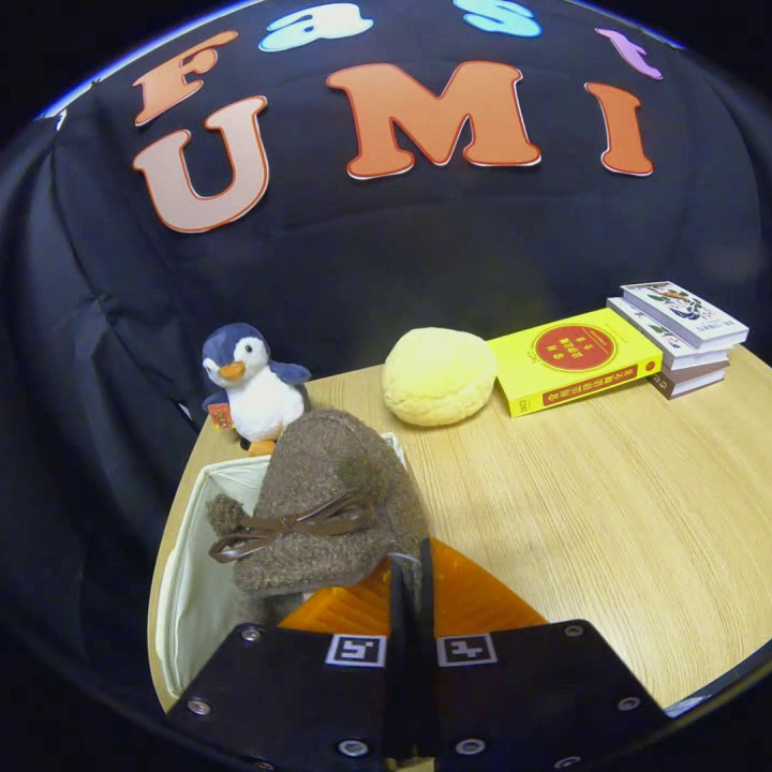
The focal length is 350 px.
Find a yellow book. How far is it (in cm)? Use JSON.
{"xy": [588, 352], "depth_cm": 49.4}
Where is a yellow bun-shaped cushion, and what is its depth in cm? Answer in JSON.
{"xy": [440, 362], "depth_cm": 44.2}
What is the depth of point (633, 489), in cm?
35.1
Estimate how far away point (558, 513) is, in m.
0.355
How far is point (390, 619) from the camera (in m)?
0.081
